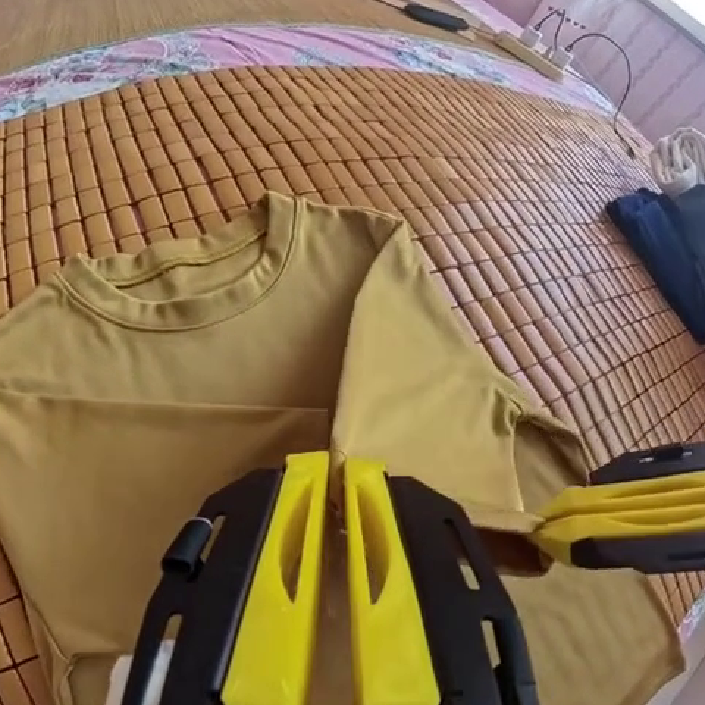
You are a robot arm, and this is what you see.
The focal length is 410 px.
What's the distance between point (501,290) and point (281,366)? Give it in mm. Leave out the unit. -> 234
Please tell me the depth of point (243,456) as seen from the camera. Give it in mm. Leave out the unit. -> 248
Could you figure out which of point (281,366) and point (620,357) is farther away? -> point (620,357)
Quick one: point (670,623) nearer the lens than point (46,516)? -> no
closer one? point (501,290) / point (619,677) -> point (619,677)
